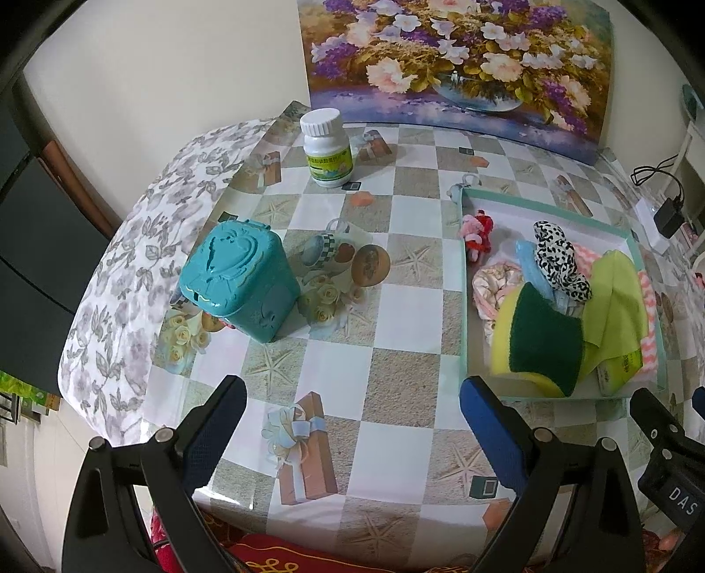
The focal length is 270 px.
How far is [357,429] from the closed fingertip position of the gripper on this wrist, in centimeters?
10.3

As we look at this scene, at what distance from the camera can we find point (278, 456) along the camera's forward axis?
20.0cm

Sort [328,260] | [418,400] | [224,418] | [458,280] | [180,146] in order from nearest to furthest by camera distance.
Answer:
[224,418] < [418,400] < [458,280] < [328,260] < [180,146]

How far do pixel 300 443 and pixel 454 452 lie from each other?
0.421 ft

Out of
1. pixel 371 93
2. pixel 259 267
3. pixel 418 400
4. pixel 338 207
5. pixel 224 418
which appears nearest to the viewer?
pixel 224 418

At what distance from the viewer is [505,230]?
275mm

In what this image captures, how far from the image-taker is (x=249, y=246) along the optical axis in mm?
193

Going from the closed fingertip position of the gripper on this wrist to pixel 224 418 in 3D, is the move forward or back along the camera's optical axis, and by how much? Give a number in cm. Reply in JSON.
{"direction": "back", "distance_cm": 4.4}

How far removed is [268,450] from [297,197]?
0.30 metres

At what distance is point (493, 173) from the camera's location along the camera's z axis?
324mm

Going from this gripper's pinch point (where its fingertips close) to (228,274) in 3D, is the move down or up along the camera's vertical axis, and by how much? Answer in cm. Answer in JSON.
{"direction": "up", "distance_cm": 5.6}

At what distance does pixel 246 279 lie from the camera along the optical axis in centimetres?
18.4

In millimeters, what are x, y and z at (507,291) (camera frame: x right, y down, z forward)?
(145, -11, 222)

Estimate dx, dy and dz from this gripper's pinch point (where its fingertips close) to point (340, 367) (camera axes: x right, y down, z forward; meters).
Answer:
(-0.009, 0.022, 0.103)

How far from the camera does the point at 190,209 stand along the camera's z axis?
14.66 inches

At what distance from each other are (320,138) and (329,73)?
230 millimetres

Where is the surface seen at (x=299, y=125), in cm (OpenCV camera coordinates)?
(-10.3, -35.2, 44.6)

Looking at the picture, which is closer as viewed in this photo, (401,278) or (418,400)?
(418,400)

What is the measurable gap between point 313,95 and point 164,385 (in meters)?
0.52

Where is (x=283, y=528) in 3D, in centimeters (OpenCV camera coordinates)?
(-5.8, 19.0, 16.5)

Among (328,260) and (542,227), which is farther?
(328,260)

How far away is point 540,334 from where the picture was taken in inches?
6.71

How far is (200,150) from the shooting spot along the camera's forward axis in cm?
47.9

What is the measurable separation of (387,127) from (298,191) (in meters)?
0.22

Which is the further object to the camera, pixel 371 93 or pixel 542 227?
pixel 371 93

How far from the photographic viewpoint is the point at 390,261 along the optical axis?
27.7 centimetres

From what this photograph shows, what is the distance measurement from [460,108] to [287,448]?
549 millimetres
